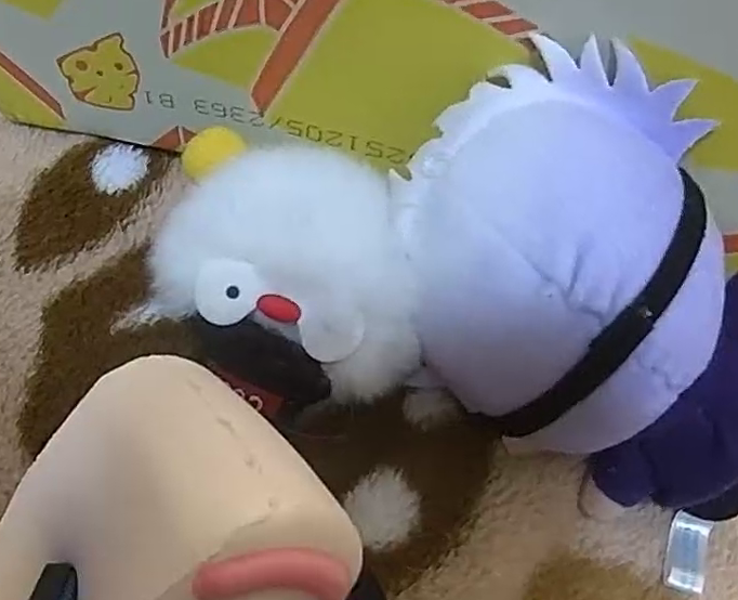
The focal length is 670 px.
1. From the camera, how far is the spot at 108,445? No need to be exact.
Looks like 10cm.
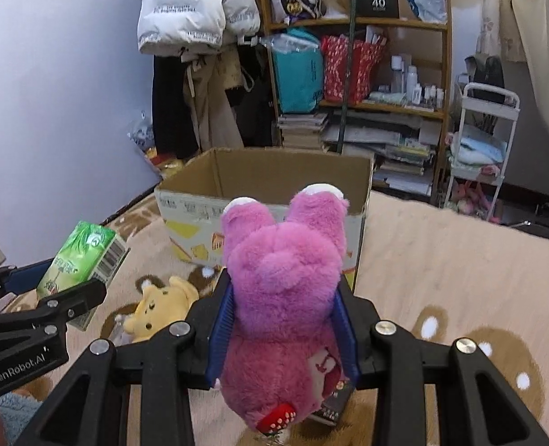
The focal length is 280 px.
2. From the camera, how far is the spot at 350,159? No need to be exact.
Looks like 35cm.
